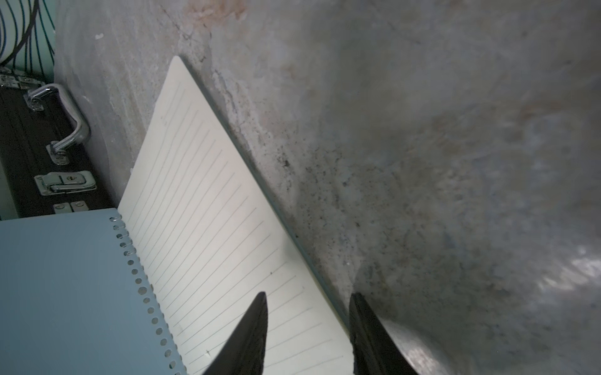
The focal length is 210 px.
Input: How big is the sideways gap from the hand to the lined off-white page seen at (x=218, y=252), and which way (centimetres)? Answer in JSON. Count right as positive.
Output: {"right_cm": -6.3}
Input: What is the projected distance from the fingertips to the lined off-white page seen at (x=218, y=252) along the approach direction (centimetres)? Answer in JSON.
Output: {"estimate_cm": 5.1}
